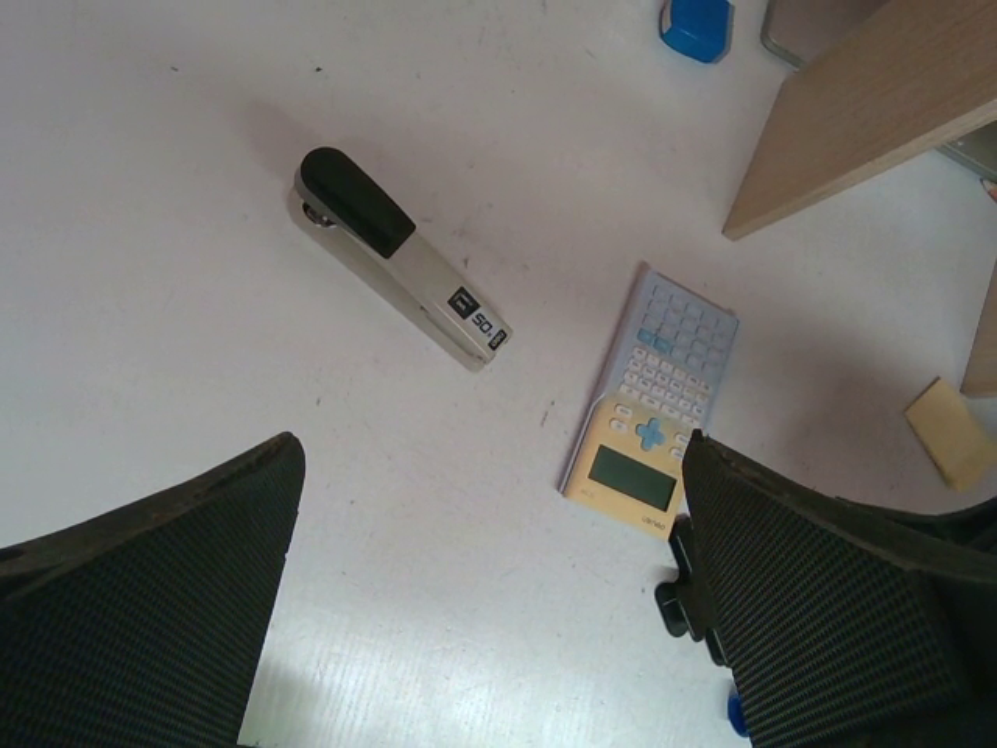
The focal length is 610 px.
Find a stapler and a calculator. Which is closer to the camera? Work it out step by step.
Stapler: at (340, 206), depth ≈ 30.8 cm
Calculator: at (662, 373), depth ≈ 40.0 cm
Compare the depths: 30.8 < 40.0
Answer: stapler
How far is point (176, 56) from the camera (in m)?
0.346
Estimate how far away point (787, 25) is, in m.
0.472
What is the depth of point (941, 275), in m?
0.506
